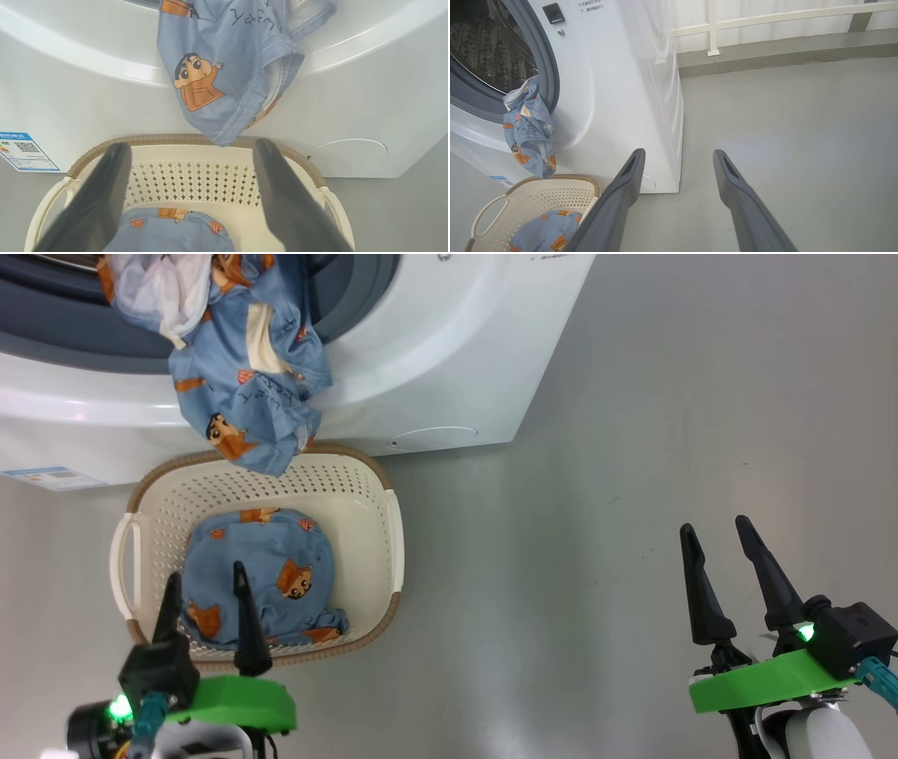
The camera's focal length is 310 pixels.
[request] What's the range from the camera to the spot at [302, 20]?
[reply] About 0.233 m.
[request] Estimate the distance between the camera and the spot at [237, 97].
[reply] About 0.251 m.
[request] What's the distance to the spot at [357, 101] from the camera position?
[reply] About 0.313 m.
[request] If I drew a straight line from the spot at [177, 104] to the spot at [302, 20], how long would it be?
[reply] About 0.147 m.
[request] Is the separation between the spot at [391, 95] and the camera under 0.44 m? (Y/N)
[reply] Y.
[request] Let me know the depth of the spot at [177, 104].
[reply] About 0.315 m.
